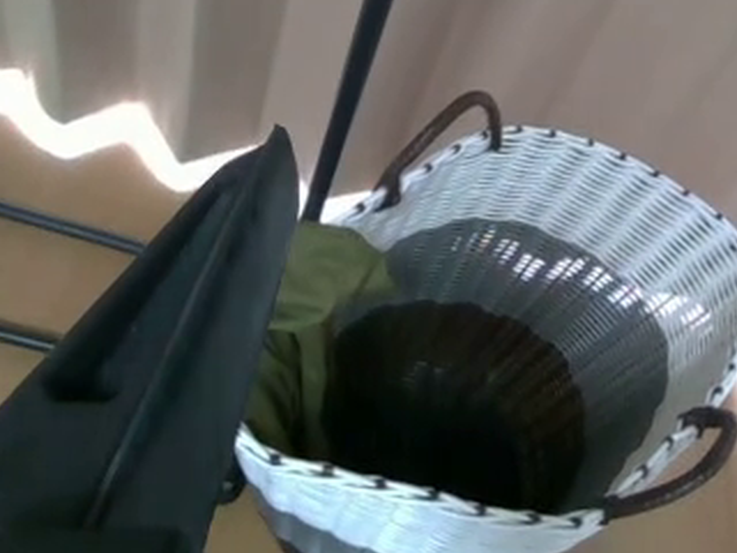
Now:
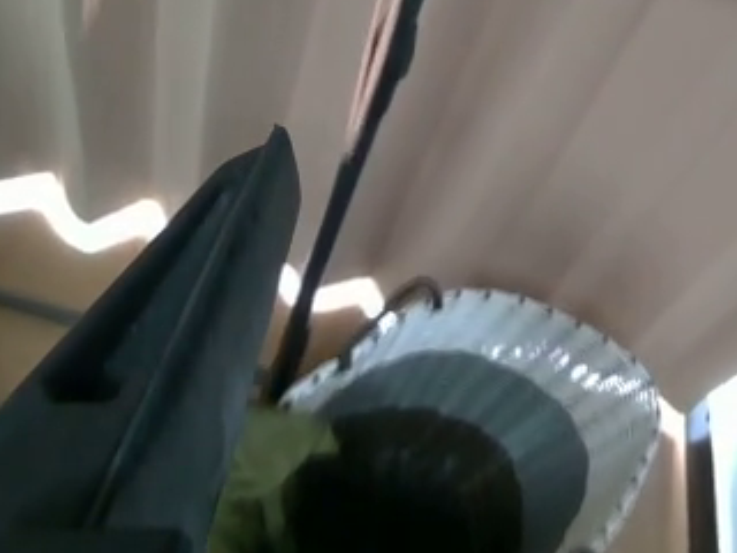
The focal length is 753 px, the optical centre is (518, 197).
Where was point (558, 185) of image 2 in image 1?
[600, 66]
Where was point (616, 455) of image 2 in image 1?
[706, 325]
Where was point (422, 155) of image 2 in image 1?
[448, 29]
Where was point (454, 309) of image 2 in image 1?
[511, 155]
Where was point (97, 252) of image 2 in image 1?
[74, 157]
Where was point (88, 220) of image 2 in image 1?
[63, 120]
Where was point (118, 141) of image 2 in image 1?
[97, 17]
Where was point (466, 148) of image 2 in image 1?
[498, 18]
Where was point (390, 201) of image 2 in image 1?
[410, 94]
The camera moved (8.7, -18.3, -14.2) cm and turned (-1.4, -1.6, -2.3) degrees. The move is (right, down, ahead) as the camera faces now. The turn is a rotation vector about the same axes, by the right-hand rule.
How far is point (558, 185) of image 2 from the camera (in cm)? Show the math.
Match in image 1: (600, 66)
Lens distortion: small
With the camera's turn undone = (600, 66) rotated by (1.4, 1.6, 2.3) degrees = (627, 50)
Disparity in y = 50 - 185 = -135 px
Pixels from centre = 50 - 197 = -147 px
Depth = (focal length · move down - pixels from centre · move ahead) / disparity = (753 · (-18.3) - (-147) · (-14.2)) / (-135) = (-13779.9 - 2087.4) / (-135) = -15867.3 / (-135) = 117.5 cm
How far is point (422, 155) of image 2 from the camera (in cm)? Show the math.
Match in image 1: (448, 29)
Lens distortion: small
With the camera's turn undone = (448, 29) rotated by (1.4, 1.6, 2.3) degrees = (476, 8)
Disparity in y = 8 - 155 = -147 px
Pixels from centre = 8 - 197 = -189 px
Depth = (focal length · move down - pixels from centre · move ahead) / disparity = (753 · (-18.3) - (-189) · (-14.2)) / (-147) = (-13779.9 - 2683.8) / (-147) = -16463.7 / (-147) = 112.0 cm
